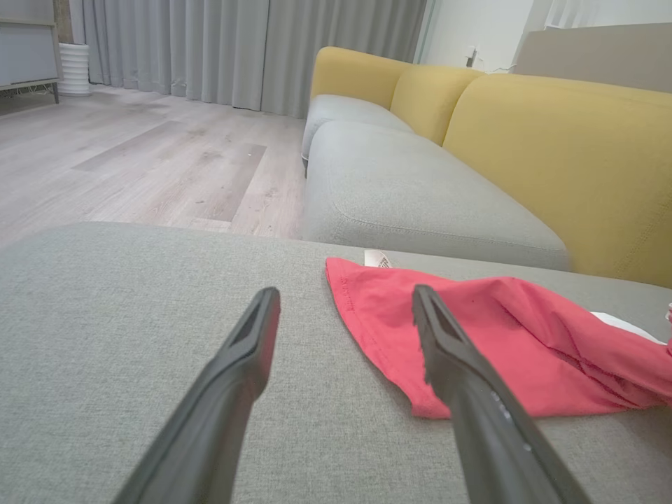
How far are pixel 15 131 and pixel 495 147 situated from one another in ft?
7.619

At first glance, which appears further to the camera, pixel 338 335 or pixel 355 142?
pixel 355 142

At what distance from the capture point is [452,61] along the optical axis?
2437mm

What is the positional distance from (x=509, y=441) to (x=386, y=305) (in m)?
0.257

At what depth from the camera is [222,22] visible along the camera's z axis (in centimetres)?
319.5

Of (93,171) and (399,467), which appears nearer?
(399,467)

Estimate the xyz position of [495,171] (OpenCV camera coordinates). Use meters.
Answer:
(0.543, -0.272, 1.155)

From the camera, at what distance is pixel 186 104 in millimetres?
3197

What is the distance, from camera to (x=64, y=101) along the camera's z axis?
8.242 feet

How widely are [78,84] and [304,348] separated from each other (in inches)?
135.73

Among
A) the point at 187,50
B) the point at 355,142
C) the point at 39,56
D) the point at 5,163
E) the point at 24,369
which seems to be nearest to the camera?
the point at 24,369

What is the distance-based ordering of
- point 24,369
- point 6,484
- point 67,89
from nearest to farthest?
point 6,484
point 24,369
point 67,89

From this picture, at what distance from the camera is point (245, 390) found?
74 mm

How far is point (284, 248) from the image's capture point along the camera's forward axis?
0.433 metres

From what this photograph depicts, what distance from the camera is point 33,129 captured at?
1.848 meters

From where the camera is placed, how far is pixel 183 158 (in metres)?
1.827

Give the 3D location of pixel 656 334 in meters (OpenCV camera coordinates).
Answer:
(0.377, 0.097, 0.376)

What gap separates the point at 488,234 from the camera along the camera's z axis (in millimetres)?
696

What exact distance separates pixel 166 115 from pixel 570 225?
2.778m

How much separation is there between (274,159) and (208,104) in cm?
179.6

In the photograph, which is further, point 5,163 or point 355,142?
point 5,163

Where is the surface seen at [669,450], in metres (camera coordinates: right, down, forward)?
(0.257, 0.153, 0.237)

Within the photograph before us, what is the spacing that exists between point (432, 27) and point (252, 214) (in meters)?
2.655
